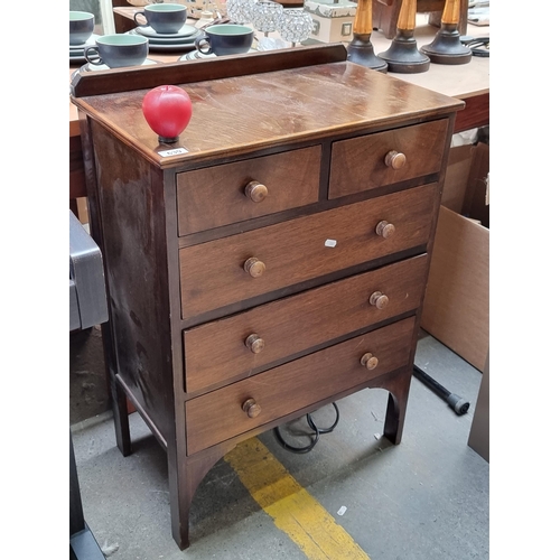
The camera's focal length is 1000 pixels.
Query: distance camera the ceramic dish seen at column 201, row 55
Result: 1.96 meters
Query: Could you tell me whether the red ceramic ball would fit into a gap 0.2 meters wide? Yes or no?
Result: yes
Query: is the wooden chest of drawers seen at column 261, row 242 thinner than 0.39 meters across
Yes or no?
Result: no
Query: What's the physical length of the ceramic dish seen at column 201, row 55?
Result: 0.16 meters
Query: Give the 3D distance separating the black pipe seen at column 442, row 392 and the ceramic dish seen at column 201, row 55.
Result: 0.94 meters
